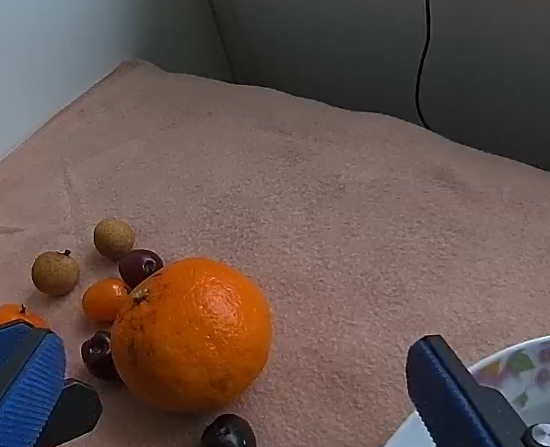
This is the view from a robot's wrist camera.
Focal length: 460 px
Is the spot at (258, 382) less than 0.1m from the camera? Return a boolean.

false

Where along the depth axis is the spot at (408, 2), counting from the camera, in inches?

Roughly 14.1in from the viewpoint.

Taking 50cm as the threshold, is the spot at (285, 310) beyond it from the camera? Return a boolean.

false

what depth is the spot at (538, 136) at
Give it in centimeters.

The camera is 36.8cm from the spot at (538, 136).

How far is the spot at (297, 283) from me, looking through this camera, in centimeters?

The spot at (297, 283) sits about 23.9cm away.

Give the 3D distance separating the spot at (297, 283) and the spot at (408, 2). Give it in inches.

The distance is about 10.7in.

